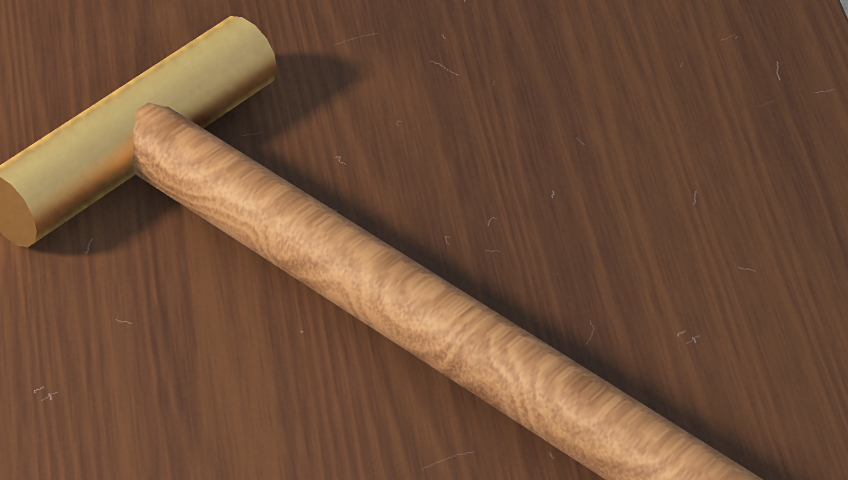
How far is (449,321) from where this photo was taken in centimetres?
77.0

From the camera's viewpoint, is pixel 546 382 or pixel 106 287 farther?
pixel 106 287

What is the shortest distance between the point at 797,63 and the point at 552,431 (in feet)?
0.701

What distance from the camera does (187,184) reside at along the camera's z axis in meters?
0.819

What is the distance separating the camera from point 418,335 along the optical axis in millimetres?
775

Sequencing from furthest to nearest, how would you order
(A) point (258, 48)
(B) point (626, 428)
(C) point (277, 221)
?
(A) point (258, 48)
(C) point (277, 221)
(B) point (626, 428)

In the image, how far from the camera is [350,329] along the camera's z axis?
2.625ft

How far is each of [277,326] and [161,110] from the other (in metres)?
0.086

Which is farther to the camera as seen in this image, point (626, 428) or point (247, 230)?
point (247, 230)

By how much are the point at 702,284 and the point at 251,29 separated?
6.90 inches

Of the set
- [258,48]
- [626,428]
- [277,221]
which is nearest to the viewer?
[626,428]

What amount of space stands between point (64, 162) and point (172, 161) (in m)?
0.034

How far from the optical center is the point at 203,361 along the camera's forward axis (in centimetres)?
78.8

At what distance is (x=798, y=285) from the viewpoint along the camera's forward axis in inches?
32.36

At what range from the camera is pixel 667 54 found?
0.905 metres

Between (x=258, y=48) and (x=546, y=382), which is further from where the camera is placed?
(x=258, y=48)

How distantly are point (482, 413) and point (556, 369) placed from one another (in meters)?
0.033

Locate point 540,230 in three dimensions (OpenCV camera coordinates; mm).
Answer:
(38, -3, 836)

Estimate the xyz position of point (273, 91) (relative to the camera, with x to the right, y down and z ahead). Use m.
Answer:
(-0.052, -0.051, 0.882)

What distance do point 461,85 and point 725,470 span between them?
21.1cm

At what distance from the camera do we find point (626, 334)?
2.634 feet

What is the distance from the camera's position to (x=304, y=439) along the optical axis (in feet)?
2.513

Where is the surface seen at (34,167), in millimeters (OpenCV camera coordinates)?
(-123, -23, 810)
